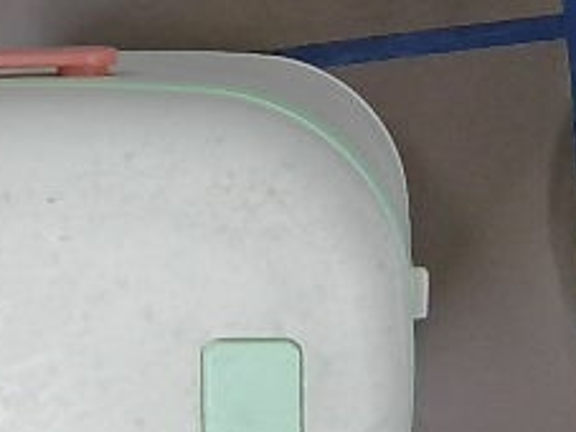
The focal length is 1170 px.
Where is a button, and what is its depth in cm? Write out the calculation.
Location: (252, 420)
Endpoints: (201, 421), (303, 421)
Size in the image = 303 - 201 = 102 px
Physical size ≈ 2.6 cm
Distance from the camera = focal length · physical size / size in the image = 1170 · 2.6 / 102 = 29.8 cm
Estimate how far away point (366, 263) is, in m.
0.30
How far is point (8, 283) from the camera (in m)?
0.30
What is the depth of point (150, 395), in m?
0.30
